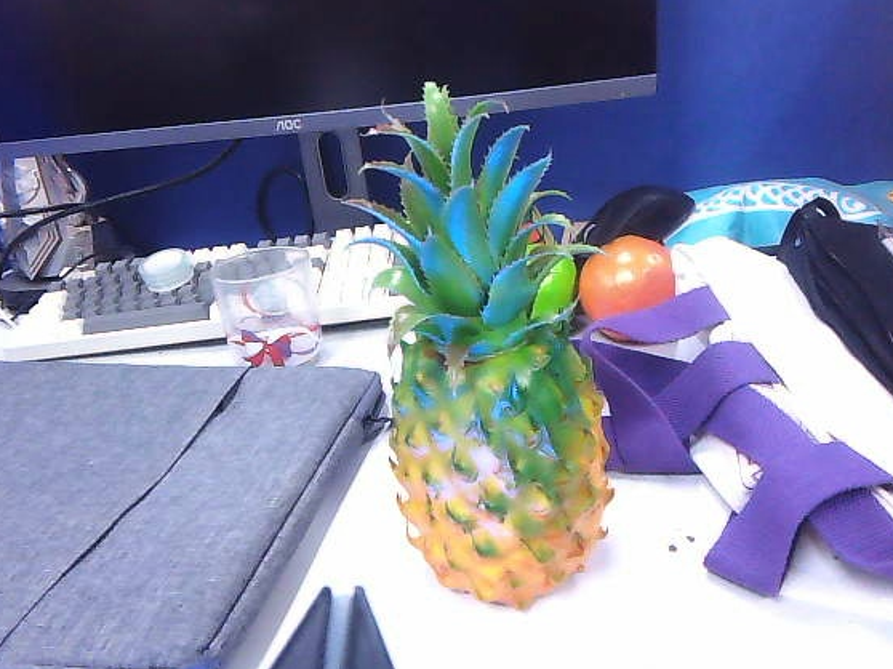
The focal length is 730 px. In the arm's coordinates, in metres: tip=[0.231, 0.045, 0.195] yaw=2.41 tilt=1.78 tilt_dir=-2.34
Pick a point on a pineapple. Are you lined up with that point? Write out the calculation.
Pineapple: at (501, 463)
Where the gripper would land if lowered straight down: below the picture
Gap right in the picture ≈ 0.031 m
Gap up in the picture ≈ 0.180 m
Picture right, in the arm's axes = (cos(yaw), sin(yaw)) = (cos(2.41), sin(2.41)) = (-0.744, 0.668)
Picture up, in the arm's axes = (-sin(yaw), cos(yaw)) = (-0.668, -0.744)
Move = gap right · picture right + gap up · picture up = 0.031 · (-0.744, 0.668) + 0.180 · (-0.668, -0.744) = (-0.143, -0.113) m
New position = tip + move = (0.231, 0.045) + (-0.143, -0.113) = (0.088, -0.068) m
Length of the move = √((-0.143)² + (-0.113)²) = 0.182 m
Lined up (within 0.02 m)? 0.182 ≥ 0.02, so no
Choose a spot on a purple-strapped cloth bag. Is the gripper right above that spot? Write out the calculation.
Purple-strapped cloth bag: at (762, 447)
Where the gripper would land if lowered straight down: below the picture
Gap right in the picture ≈ 0.152 m
Gap up in the picture ≈ 0.223 m
Picture right, in the arm's axes = (cos(yaw), sin(yaw)) = (cos(2.41), sin(2.41)) = (-0.744, 0.668)
Picture up, in the arm's axes = (-sin(yaw), cos(yaw)) = (-0.668, -0.744)
Move = gap right · picture right + gap up · picture up = 0.152 · (-0.744, 0.668) + 0.223 · (-0.668, -0.744) = (-0.262, -0.064) m
New position = tip + move = (0.231, 0.045) + (-0.262, -0.064) = (-0.031, -0.019) m
Length of the move = √((-0.262)² + (-0.064)²) = 0.270 m
Lined up (within 0.02 m)? 0.270 ≥ 0.02, so no
